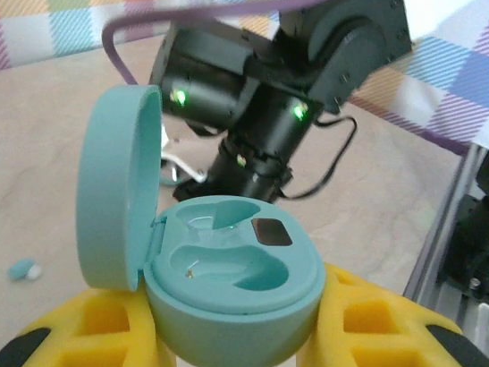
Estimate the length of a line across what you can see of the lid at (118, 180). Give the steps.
Physical span ≈ 3.7 cm
Edge pixels: (110, 288), (126, 86)
Span in the image = √((126 - 110)² + (288 - 86)²) = 203 px
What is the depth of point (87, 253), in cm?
5.7
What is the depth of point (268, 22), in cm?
88.8
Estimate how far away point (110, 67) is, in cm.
68.8
